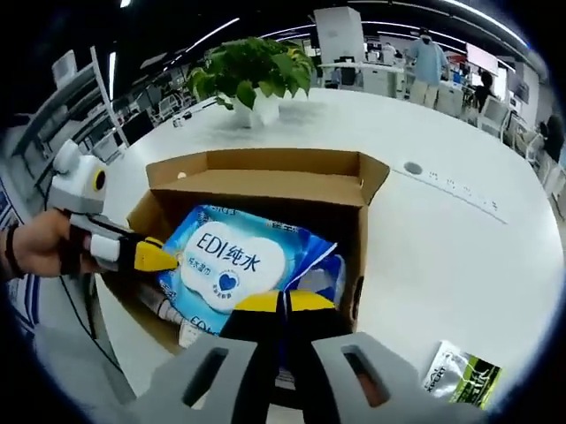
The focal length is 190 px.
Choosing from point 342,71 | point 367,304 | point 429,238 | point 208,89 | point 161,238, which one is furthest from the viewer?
point 342,71

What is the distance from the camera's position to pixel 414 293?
0.516ft

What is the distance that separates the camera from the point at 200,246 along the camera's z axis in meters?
0.16

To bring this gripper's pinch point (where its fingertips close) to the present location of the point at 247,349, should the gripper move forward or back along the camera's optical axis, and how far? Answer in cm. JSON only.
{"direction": "back", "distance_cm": 7.5}

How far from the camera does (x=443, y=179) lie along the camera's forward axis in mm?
261

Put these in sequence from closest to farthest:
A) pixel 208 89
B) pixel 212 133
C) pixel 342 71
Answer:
pixel 208 89 → pixel 212 133 → pixel 342 71

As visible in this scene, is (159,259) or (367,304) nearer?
(159,259)

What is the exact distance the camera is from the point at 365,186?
174 millimetres

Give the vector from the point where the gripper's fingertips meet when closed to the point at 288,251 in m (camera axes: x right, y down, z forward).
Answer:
(-0.008, -0.023, 0.013)

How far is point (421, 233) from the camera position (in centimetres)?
20.5

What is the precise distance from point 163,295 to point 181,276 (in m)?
0.08

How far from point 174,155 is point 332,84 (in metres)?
4.02

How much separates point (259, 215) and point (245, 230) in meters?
0.03

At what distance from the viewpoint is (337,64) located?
247.1 centimetres

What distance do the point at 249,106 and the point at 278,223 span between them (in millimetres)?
362

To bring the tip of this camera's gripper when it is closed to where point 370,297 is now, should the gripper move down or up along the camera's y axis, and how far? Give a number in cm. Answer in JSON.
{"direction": "down", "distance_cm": 4.0}

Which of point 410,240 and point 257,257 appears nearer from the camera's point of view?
point 257,257

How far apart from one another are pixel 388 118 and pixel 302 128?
283 mm

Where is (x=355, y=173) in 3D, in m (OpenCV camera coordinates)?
(0.111, -0.056, 0.274)

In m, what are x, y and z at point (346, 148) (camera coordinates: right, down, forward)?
(0.134, -0.130, 0.371)

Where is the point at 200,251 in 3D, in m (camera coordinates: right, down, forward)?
(-0.077, 0.039, 0.156)

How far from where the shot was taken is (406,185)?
27.0 centimetres

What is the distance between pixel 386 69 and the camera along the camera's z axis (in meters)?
1.81

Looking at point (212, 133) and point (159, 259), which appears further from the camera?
point (212, 133)

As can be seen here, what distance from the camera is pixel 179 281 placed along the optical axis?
14.3 cm

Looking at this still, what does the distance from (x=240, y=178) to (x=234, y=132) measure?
368 mm

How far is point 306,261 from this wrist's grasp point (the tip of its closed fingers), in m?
0.02
